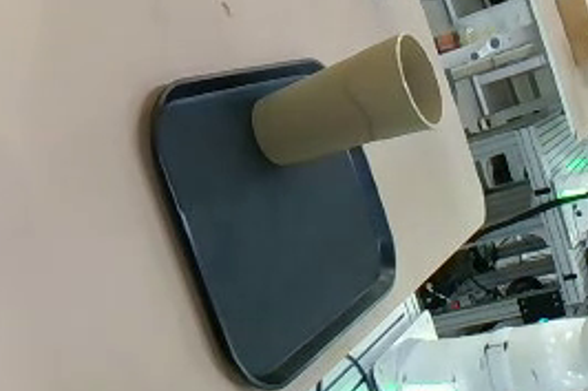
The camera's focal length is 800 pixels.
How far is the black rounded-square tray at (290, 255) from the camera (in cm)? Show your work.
Real span: about 26.5 cm
Edges: (227, 74), (326, 346)
Span in pixels = sqrt((326 - 227)^2 + (346 - 74)^2) = 289 px
Distance from the camera = focal length * real span / span in pixels = 800 * 26.5 / 289 = 73.4 cm
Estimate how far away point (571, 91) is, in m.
2.423
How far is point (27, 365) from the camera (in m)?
0.460
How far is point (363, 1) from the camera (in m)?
1.027
